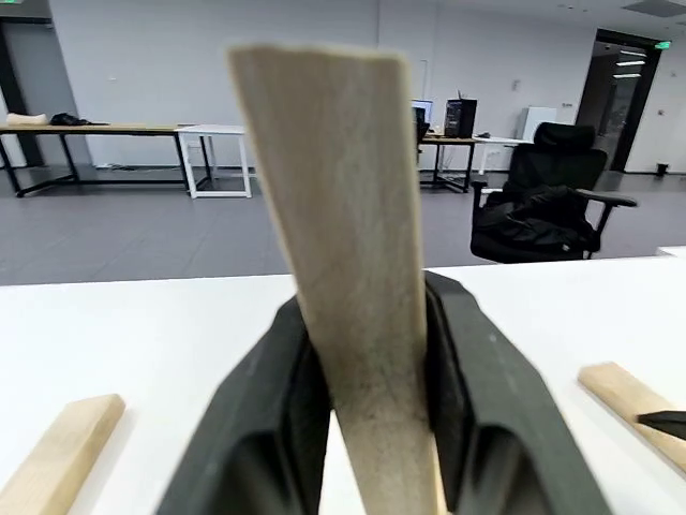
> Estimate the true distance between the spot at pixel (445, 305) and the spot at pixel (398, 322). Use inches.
About 0.5 in apart.
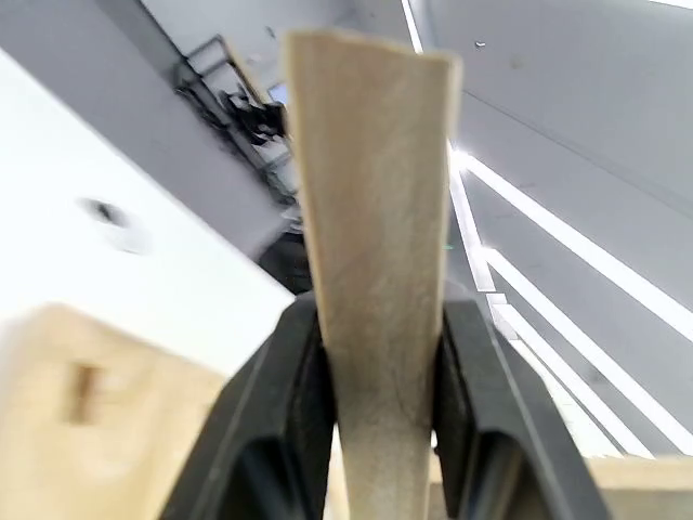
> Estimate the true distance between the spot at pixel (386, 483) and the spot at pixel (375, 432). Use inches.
About 0.7 in apart.
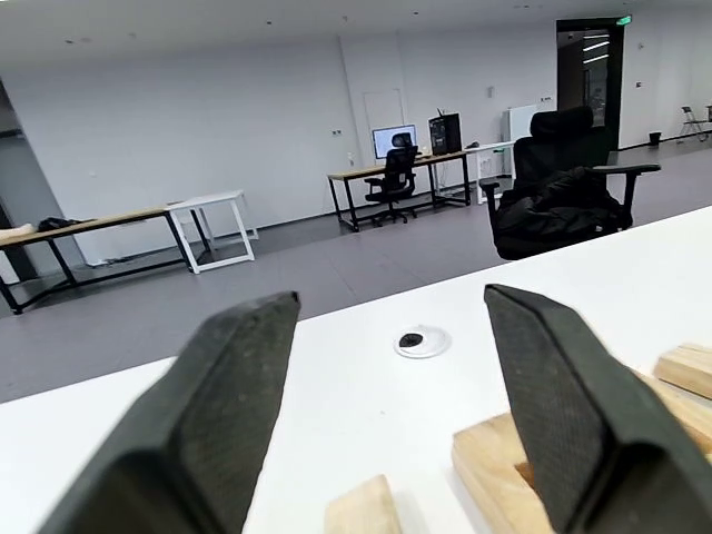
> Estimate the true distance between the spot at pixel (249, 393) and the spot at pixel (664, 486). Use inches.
About 2.7 in apart.
